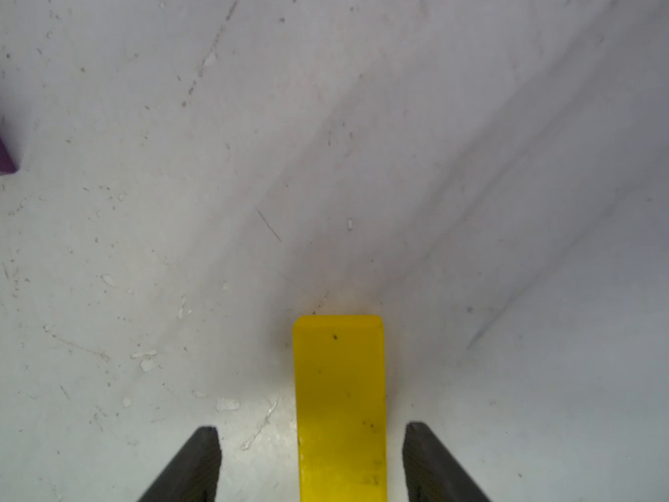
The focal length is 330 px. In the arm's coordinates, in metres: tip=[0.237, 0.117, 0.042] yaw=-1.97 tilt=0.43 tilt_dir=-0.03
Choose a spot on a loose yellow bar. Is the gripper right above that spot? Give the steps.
Loose yellow bar: at (340, 426)
Going straight down, the gripper lands at: (318, 414)
Error right in the picture ≈ 0.007 m
Error up in the picture ≈ -0.004 m
Picture right, in the arm's axes = (cos(yaw), sin(yaw)) = (cos(-1.97), sin(-1.97)) = (-0.389, -0.921)
Picture up, in the arm's axes = (-sin(yaw), cos(yaw)) = (0.921, -0.389)
Move = error right · picture right + error up · picture up = 0.007 · (-0.389, -0.921) + (-0.004) · (0.921, -0.389) = (-0.006, -0.005) m
New position = tip + move = (0.237, 0.117) + (-0.006, -0.005) = (0.231, 0.112) m
Distance to move = √((-0.006)² + (-0.005)²) = 0.008 m
Lined up (within 0.02 m)? 0.008 < 0.02, so yes
